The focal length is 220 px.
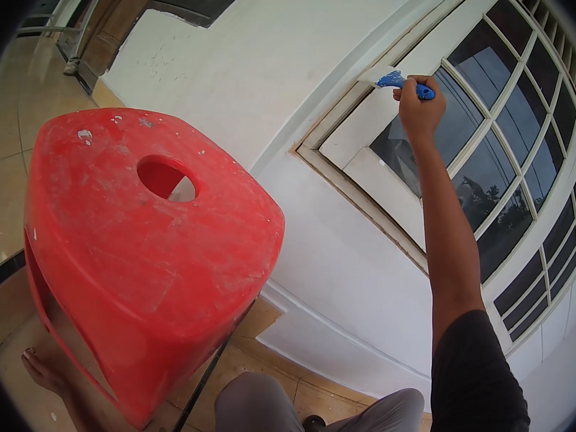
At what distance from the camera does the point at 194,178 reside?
0.675 ft

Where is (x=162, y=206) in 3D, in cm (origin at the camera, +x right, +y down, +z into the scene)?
(-9.3, -0.8, 14.6)

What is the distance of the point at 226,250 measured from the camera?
0.506 ft

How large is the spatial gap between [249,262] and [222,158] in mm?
156

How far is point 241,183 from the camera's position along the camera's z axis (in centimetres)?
25.0

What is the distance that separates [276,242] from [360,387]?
3.434ft

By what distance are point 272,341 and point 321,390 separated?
1.366 feet

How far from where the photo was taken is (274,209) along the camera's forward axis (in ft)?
0.830

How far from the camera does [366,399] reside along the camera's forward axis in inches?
34.10

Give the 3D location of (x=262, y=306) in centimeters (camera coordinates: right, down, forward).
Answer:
(-8.5, 29.0, 67.2)

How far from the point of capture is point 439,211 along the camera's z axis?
10.47 inches

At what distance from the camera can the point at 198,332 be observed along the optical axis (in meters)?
0.095

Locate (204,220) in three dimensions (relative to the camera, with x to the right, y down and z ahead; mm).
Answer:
(-66, 3, 167)

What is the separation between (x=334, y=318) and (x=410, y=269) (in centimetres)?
28.7

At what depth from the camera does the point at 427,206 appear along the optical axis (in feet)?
0.963

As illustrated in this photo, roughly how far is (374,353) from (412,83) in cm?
85.3

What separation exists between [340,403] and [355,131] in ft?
3.776

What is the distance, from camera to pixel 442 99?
0.793ft
